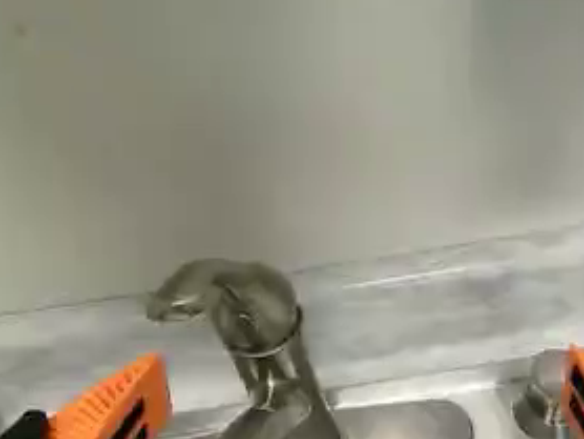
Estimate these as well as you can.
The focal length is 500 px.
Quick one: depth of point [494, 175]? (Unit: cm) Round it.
36 cm.
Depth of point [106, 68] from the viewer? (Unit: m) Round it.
0.31 m.
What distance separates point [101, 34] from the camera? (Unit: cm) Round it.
30 cm.
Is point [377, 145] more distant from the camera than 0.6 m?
No.
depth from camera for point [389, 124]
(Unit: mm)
329 mm.
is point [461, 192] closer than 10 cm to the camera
No.
